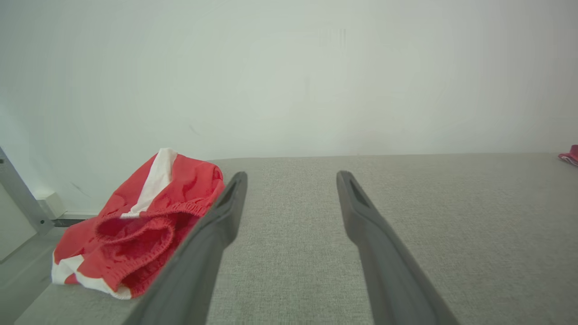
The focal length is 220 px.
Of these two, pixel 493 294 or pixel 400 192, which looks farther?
pixel 400 192

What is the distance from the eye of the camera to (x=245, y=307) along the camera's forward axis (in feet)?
0.64

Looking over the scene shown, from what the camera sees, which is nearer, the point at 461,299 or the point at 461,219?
the point at 461,299

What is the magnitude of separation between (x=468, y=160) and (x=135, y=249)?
553 millimetres

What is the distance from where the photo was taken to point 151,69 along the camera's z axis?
21.42 inches

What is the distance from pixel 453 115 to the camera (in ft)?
1.90

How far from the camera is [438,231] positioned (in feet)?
0.83

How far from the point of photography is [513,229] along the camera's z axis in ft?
0.82

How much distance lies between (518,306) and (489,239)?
0.259 ft

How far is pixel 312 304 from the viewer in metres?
0.20

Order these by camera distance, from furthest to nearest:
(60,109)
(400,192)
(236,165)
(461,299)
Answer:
(60,109), (236,165), (400,192), (461,299)

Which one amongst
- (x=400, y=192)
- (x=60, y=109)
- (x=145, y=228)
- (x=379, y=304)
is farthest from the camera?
(x=60, y=109)

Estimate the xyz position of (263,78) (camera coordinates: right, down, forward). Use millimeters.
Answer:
(-67, -235, 549)

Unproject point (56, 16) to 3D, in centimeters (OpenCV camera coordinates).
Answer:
(-57.6, -38.2, 49.3)

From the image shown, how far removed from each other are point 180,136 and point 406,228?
0.60 m

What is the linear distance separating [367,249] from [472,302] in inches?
7.71

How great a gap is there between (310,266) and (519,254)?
0.22 metres

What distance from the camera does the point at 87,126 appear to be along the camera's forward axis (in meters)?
0.61

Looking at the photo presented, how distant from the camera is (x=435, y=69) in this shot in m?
0.53

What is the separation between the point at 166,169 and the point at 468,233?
0.39 meters

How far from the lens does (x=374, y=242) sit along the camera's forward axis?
7.4cm

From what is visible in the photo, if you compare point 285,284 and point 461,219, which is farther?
point 461,219

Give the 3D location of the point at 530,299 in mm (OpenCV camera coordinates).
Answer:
(218, 117, 183)
